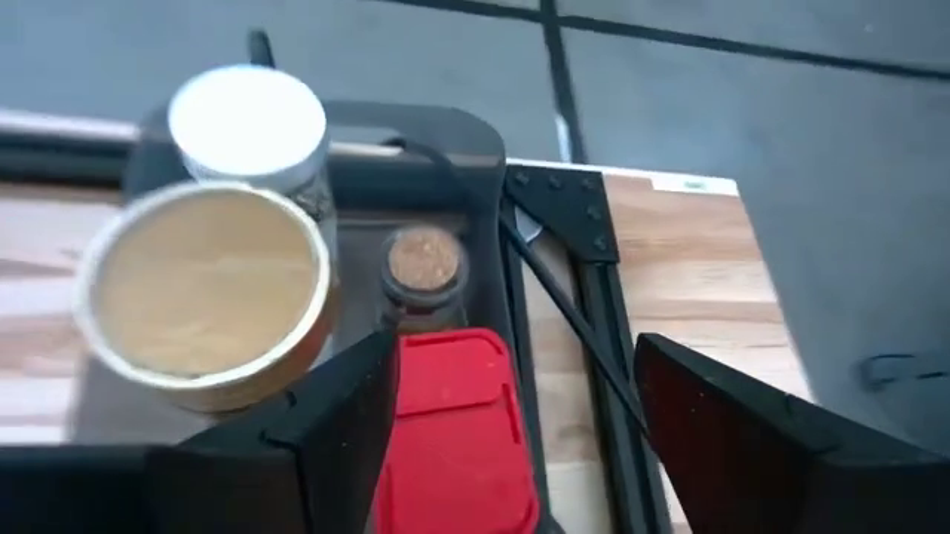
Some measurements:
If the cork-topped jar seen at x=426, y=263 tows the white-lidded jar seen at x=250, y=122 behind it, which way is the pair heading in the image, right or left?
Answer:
right
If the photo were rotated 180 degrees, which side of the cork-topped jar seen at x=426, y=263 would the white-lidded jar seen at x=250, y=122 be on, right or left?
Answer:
right
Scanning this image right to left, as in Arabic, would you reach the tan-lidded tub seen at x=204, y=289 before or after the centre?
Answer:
after
